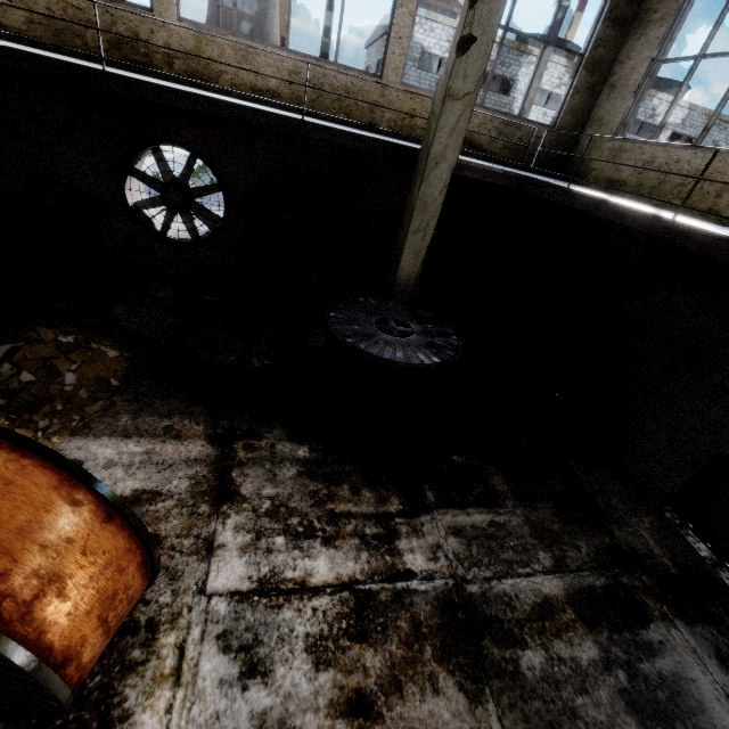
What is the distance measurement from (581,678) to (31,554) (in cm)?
497

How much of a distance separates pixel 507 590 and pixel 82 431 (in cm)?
585

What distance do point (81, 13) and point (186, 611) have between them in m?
9.15

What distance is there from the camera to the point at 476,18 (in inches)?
179

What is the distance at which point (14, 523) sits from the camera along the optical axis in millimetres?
2098

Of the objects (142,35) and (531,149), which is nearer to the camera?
(142,35)

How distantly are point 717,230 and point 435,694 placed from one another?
542 cm

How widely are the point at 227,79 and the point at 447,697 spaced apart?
9746 mm

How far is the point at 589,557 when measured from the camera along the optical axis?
4992mm

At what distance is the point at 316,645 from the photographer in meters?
3.52

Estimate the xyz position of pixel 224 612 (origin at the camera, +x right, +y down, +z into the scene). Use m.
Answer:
(-1.37, 2.44, 3.58)

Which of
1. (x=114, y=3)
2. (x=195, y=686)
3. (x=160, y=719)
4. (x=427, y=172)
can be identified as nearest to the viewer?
(x=160, y=719)

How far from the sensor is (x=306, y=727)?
3.04 metres

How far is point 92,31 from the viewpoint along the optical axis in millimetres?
6227

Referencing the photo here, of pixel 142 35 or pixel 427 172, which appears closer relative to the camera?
pixel 427 172

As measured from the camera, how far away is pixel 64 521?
7.45ft

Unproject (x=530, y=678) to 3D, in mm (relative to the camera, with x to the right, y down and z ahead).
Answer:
(1669, 3160, 3670)

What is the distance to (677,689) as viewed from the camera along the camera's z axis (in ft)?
12.7

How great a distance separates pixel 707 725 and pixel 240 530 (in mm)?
5218

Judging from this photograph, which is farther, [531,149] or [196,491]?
[531,149]

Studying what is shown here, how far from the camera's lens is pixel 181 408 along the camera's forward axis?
5660 mm

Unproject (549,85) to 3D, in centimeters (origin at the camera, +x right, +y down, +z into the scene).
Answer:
(1379, -2075, 2716)

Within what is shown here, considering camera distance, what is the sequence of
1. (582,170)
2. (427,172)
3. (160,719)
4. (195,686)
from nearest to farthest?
1. (160,719)
2. (195,686)
3. (427,172)
4. (582,170)
